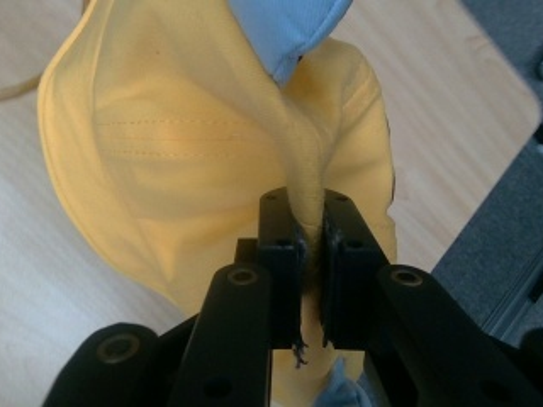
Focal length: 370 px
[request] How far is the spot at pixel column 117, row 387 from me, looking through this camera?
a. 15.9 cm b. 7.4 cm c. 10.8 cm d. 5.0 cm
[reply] d. 5.0 cm
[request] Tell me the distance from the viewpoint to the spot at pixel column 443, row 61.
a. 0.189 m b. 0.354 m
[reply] b. 0.354 m
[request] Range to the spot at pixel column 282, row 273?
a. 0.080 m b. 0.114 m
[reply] a. 0.080 m
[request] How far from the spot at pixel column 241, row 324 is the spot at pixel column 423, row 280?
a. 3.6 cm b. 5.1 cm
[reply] a. 3.6 cm
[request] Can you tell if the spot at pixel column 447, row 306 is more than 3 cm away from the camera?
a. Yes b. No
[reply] a. Yes
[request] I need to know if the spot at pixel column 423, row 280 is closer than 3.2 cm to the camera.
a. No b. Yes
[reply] a. No
